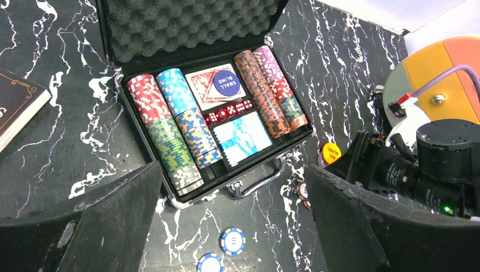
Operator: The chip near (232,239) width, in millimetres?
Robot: Around 40 mm
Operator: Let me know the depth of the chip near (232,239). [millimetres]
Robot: Around 371 mm
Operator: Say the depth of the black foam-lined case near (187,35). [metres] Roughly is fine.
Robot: Around 0.37 m
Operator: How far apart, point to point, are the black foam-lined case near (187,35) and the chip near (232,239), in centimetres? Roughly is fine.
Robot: Around 31 cm
